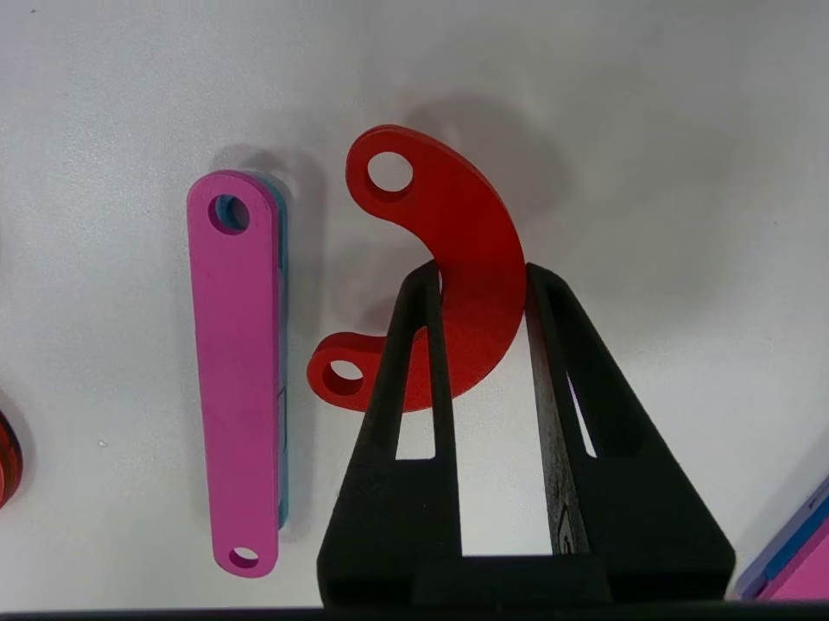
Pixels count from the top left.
Tell me how wide the pink strip is. Use mm. 21
Which one is more distant from the lens: the curve or the pink strip? pink strip
